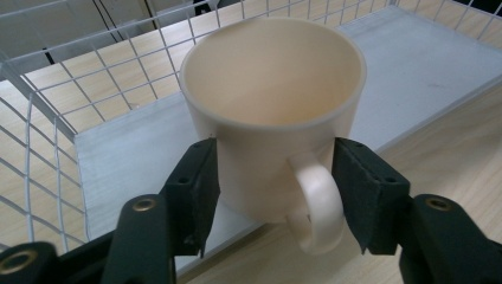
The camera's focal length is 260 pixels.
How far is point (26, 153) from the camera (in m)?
0.149
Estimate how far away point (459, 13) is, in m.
0.326
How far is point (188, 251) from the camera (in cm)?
7.4
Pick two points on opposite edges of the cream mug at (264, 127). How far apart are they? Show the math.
Physical span ≈ 12.5 cm
Opposite edges: (251, 217), (281, 18)
Span in pixels = sqrt((281 - 251)^2 + (217 - 18)^2) = 201 px
